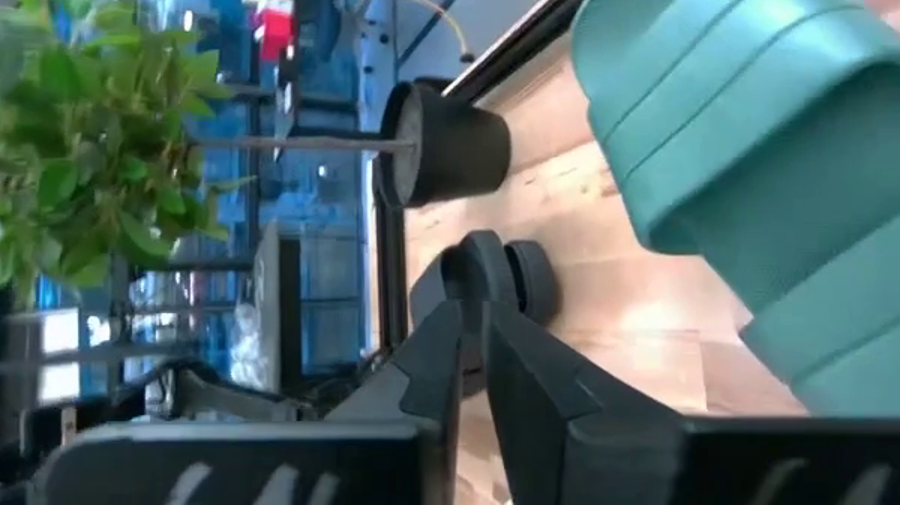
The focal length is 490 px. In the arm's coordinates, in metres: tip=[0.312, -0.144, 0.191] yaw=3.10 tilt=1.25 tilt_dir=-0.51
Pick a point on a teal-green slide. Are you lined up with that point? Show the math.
Teal-green slide: pixel (738, 57)
Where the gripper would land if lowered straight down: (864, 307)
Error right in the picture ≈ -0.018 m
Error up in the picture ≈ 0.087 m
Picture right, in the arm's axes = (cos(yaw), sin(yaw)) = (cos(3.10), sin(3.10)) = (-0.999, 0.042)
Picture up, in the arm's axes = (-sin(yaw), cos(yaw)) = (-0.042, -0.999)
Move = error right × picture right + error up × picture up = -0.018 × (-0.999, 0.042) + 0.087 × (-0.042, -0.999) = (0.014, -0.088) m
New position = tip + move = (0.312, -0.144) + (0.014, -0.088) = (0.326, -0.232) m
Distance to move = √(0.014² + (-0.088)²) = 0.089 m
Lined up (within 0.02 m)? 0.089 ≥ 0.02, so no
